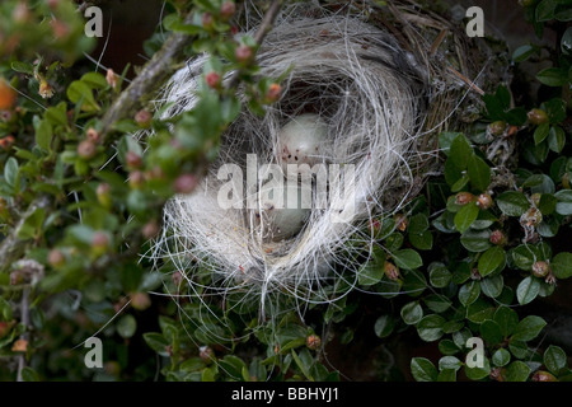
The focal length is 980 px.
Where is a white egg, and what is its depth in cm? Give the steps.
Location: (303, 143)
Edges: (285, 173), (318, 116)
Apparent span = sqrt((318 - 285)^2 + (173 - 116)^2) = 66 px
Physical span: about 1.9 cm
Depth = focal length * physical span / apparent span = 980 * 1.9 / 66 = 28.2 cm
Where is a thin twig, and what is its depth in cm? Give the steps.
Location: (148, 80)
Edges: (102, 135), (192, 15)
Apparent span = sqrt((192 - 102)^2 + (135 - 15)^2) = 150 px
Physical span: about 3.5 cm
Depth = focal length * physical span / apparent span = 980 * 3.5 / 150 = 22.9 cm
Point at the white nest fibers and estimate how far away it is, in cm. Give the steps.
Location: (352, 139)
Edges: (217, 291), (385, 32)
Apparent span = sqrt((385 - 217)^2 + (291 - 32)^2) = 309 px
Physical span: about 8.8 cm
Depth = focal length * physical span / apparent span = 980 * 8.8 / 309 = 27.9 cm
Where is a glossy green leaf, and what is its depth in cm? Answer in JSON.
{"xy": [528, 328], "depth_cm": 25.8}
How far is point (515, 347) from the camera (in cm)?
25.8
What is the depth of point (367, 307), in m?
0.291
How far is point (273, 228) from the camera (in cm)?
28.2
